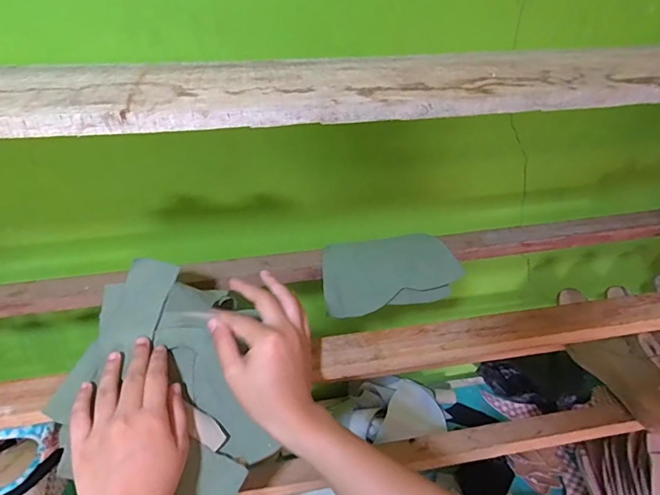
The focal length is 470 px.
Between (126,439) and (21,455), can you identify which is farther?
(21,455)

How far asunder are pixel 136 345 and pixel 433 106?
331 mm

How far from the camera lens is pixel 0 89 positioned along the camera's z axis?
1.127ft

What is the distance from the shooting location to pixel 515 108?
0.36 m

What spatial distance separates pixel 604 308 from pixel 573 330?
0.188 feet

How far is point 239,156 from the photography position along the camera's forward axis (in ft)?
2.28

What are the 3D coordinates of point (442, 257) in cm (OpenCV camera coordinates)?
(14.4, 1.3, 59.5)

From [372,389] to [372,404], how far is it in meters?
0.03

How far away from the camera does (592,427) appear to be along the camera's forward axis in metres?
0.61

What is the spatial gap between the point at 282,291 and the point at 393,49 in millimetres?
424

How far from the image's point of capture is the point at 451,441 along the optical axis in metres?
0.60

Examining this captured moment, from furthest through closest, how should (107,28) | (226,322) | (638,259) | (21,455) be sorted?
(638,259)
(107,28)
(21,455)
(226,322)

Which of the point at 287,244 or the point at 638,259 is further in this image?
the point at 638,259

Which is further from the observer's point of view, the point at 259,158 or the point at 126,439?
the point at 259,158

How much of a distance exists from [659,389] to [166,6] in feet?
2.54

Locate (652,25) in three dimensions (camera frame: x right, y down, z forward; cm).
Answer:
(54.0, -37.2, 76.4)

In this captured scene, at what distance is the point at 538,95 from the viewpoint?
35.8 centimetres

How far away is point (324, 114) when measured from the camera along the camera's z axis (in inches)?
13.25

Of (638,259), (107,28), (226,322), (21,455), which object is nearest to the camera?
(226,322)

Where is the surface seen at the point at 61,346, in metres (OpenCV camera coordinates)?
(-0.451, 0.166, 0.808)

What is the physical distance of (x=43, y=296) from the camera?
1.849ft

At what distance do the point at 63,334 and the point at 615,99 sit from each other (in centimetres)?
84.8

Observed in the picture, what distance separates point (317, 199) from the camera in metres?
0.73
